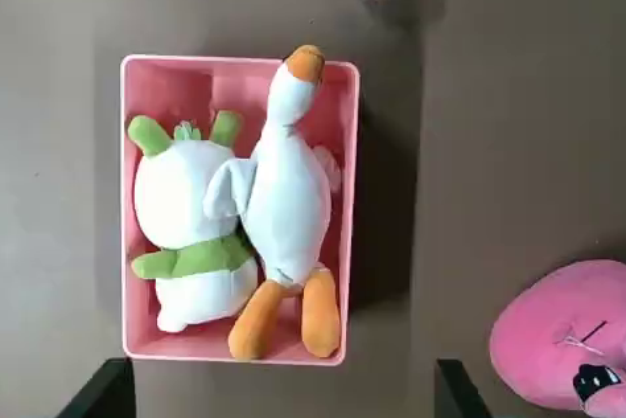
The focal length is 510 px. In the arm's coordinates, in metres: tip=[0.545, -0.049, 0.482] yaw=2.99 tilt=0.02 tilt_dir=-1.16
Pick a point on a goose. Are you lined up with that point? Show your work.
Goose: at (287, 196)
Where the gripper would land: (313, 198)
Error right in the picture ≈ -0.026 m
Error up in the picture ≈ 0.004 m
Picture right, in the arm's axes = (cos(yaw), sin(yaw)) = (cos(2.99), sin(2.99)) = (-0.989, 0.151)
Picture up, in the arm's axes = (-sin(yaw), cos(yaw)) = (-0.151, -0.989)
Move = error right × picture right + error up × picture up = -0.026 × (-0.989, 0.151) + 0.004 × (-0.151, -0.989) = (0.025, -0.008) m
New position = tip + move = (0.545, -0.049) + (0.025, -0.008) = (0.570, -0.057) m
Distance to move = √(0.025² + (-0.008)²) = 0.026 m
Lined up (within 0.02 m)? 0.026 ≥ 0.02, so no
